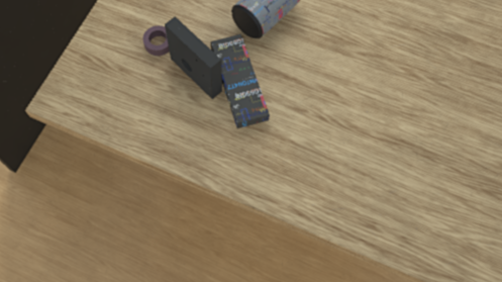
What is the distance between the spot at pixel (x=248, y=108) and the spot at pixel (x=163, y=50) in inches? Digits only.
7.6
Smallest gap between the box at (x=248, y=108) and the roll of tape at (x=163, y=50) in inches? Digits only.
2.7
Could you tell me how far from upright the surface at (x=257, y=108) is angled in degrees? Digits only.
90
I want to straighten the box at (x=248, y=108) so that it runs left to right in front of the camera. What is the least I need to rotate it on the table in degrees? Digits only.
73
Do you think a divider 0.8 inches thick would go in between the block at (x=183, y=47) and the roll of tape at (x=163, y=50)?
no
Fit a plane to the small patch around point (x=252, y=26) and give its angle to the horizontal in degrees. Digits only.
89
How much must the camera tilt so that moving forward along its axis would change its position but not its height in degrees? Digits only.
67
